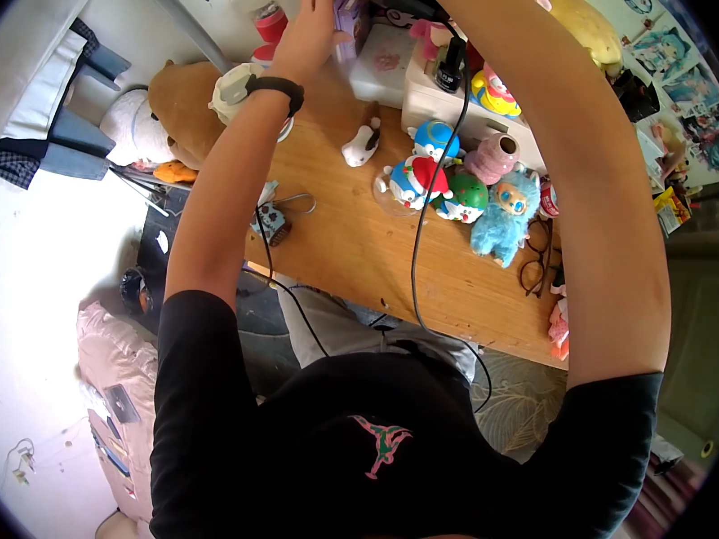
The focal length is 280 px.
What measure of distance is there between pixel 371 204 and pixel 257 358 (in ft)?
3.58

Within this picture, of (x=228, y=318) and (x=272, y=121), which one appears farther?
(x=272, y=121)

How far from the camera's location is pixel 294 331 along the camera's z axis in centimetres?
64.1

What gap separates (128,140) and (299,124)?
87.4cm

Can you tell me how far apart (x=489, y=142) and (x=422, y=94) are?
10.3cm

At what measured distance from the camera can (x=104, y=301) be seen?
0.95 meters

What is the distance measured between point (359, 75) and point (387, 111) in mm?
81

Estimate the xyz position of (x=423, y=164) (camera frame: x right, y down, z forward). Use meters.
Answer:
(0.079, -0.127, 0.316)

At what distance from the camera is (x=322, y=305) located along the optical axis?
2.173 ft

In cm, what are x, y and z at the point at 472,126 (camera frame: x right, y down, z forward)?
(15.9, -19.6, 32.3)

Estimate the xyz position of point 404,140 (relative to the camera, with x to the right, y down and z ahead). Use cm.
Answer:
(7.9, -21.9, 43.1)

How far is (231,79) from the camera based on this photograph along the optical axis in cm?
29.7

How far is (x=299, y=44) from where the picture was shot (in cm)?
24.6

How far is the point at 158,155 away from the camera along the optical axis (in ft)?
2.77

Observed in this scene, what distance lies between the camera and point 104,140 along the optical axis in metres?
0.55

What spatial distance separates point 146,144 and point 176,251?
919 millimetres

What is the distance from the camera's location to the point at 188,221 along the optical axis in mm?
224

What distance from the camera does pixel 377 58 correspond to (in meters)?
0.36

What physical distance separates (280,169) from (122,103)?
93.9cm
